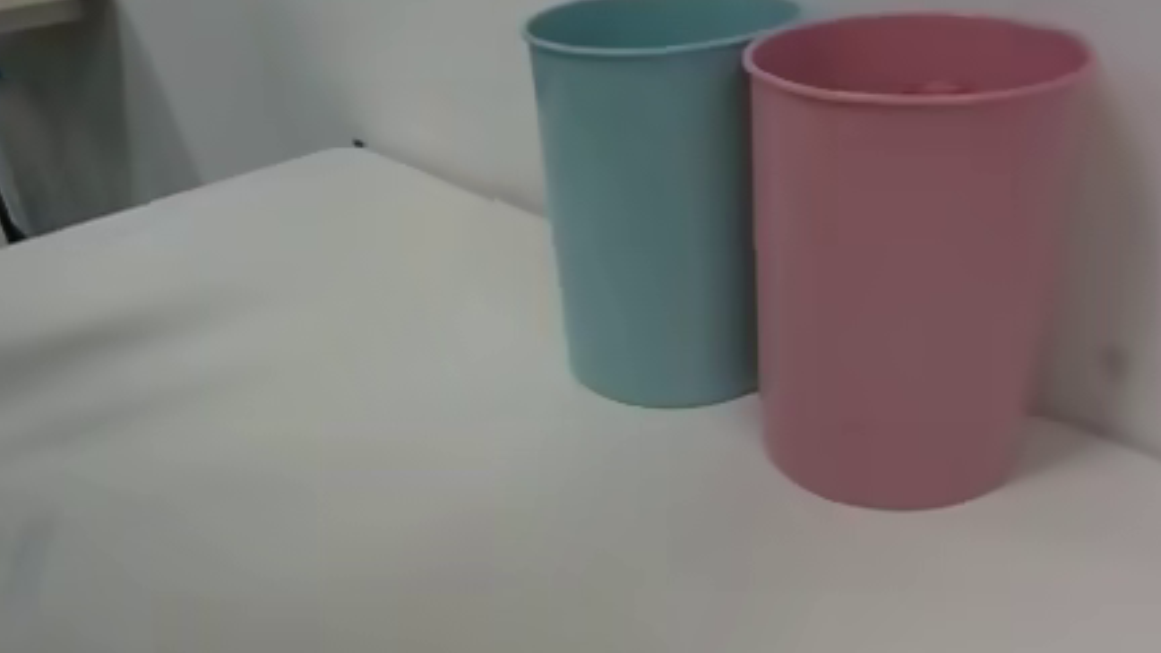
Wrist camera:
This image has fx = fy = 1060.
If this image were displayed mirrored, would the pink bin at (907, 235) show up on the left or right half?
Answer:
left
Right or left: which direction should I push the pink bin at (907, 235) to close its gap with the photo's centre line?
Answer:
left
